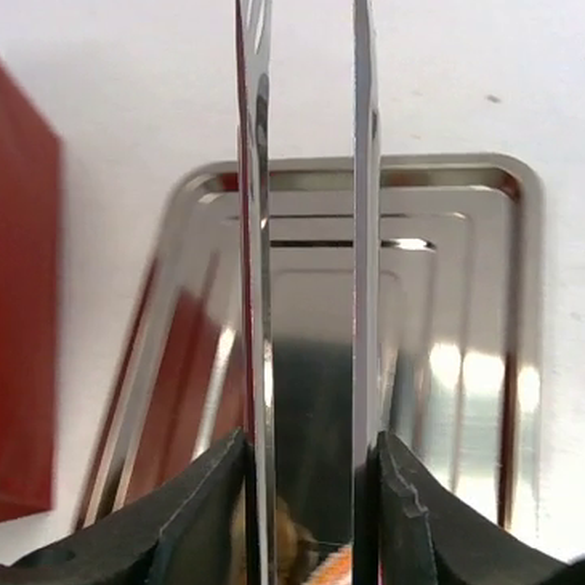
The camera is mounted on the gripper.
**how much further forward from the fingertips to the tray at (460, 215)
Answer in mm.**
Around 259 mm to go.

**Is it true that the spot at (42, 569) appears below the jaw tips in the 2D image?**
Yes.

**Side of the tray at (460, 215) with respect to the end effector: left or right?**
Hmm, right.

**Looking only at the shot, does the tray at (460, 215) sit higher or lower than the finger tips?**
The tray at (460, 215) is higher in the shot.

